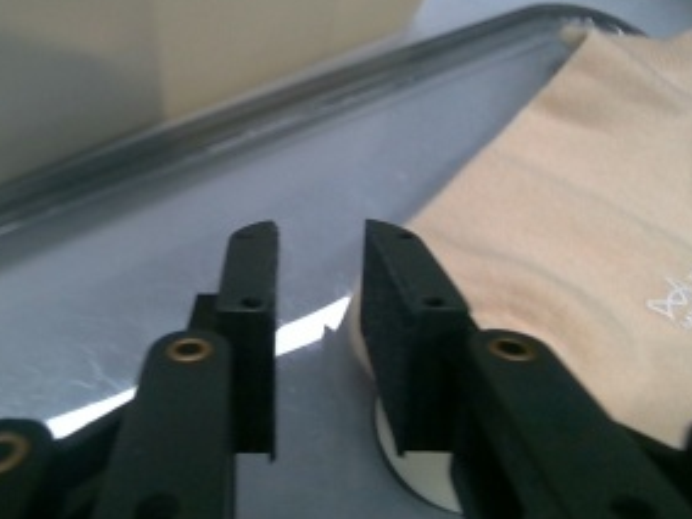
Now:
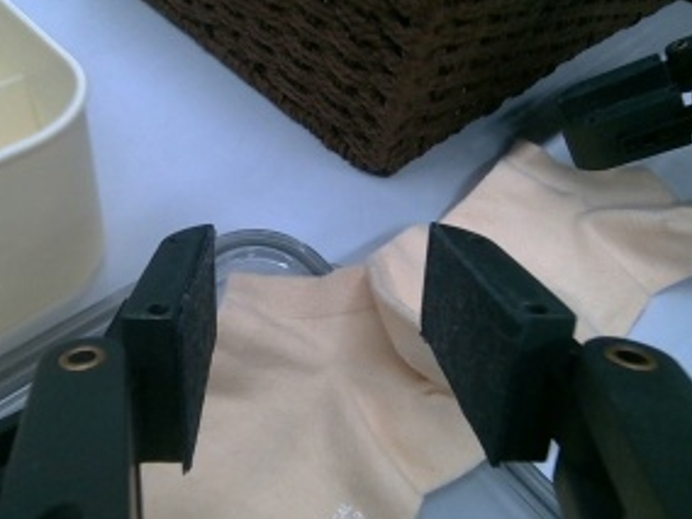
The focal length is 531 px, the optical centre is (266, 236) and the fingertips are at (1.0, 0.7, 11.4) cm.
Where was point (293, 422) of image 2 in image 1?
[655, 156]
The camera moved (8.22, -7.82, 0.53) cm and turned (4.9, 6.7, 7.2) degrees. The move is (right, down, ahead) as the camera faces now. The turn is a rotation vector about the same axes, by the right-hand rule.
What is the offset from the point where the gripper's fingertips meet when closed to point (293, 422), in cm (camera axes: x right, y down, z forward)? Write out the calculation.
Match in image 1: (655, 156)
Lens distortion: small
Corrected for the turn = (655, 156) rotated by (-4.9, -6.7, -7.2) degrees = (554, 166)
Disparity in x = 554 − 293 = 261 px
Pixels from centre = 554 − 266 = 288 px
Depth = (focal length × move right − pixels from centre × move ahead) ÷ disparity = (531 × 8.22 − 288 × 0.53) ÷ 261 = (4364.82 − 152.64) ÷ 261 = 4212.18 ÷ 261 = 16.1 cm
Right of the camera = (x − centre x) × depth ÷ focal length = (293 − 266) × 16.1 ÷ 531 = 0.8 cm
Down from the camera = (y − centre y) × depth ÷ focal length = (422 − 236) × 16.1 ÷ 531 = 5.6 cm
From the fingertips = (right, down, depth) − fingertips = (0.8, 5.6, 16.1) − (1.0, 0.7, 11.4) = (-0.2, 4.9, 4.7) cm
Between the fingers? no
